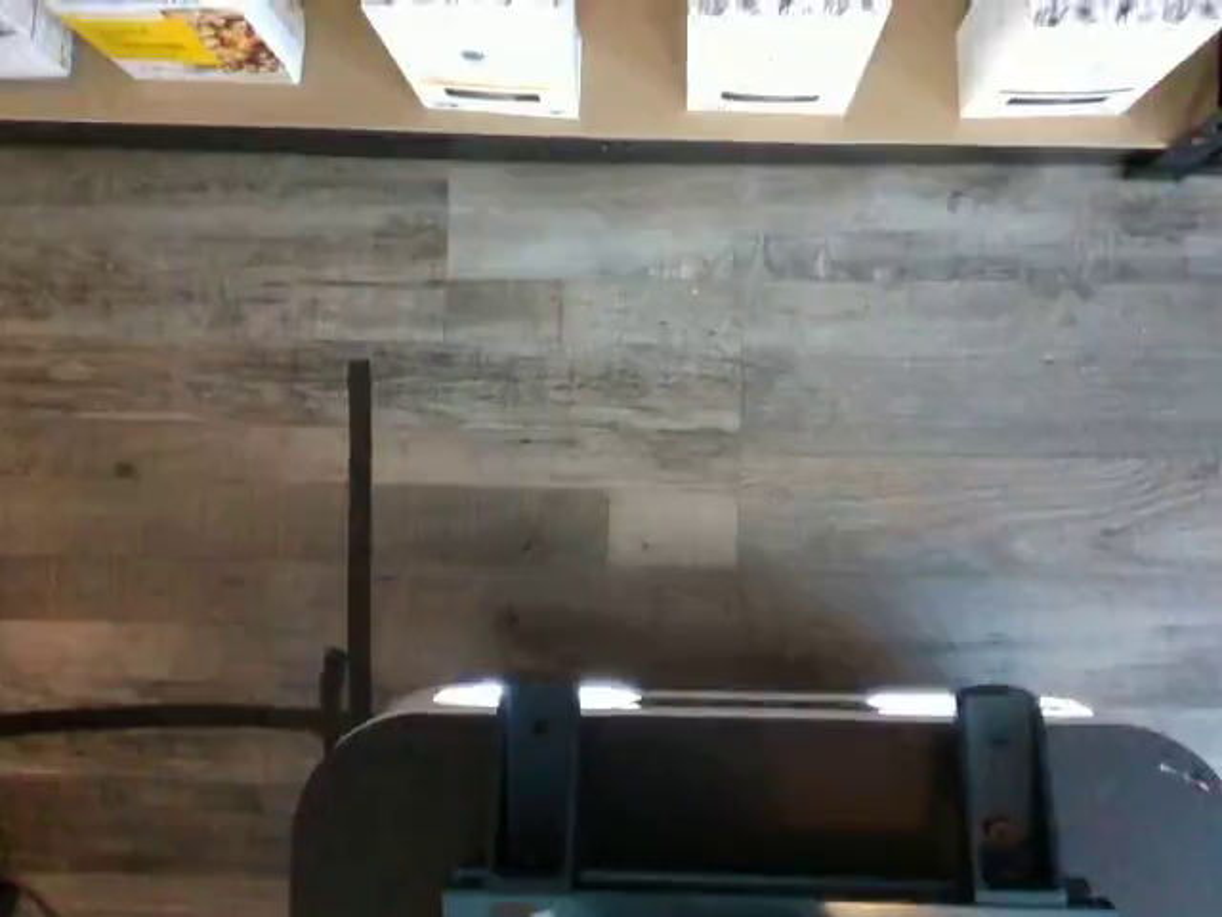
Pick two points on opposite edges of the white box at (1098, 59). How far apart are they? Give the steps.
Physical size ≈ 15.6 cm
Endpoints: (959, 59), (1184, 59)
Size in the image = 1184 - 959 = 225 px
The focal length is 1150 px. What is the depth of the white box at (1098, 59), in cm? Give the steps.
Depth = focal length * physical size / size in the image = 1150 * 15.6 / 225 = 79.7 cm
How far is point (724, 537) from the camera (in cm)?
94.2
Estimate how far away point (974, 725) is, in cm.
58.2
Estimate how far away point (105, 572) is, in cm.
96.7
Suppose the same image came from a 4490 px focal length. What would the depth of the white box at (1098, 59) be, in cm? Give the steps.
Depth = focal length * physical size / size in the image = 4490 * 15.6 / 225 = 311.3 cm
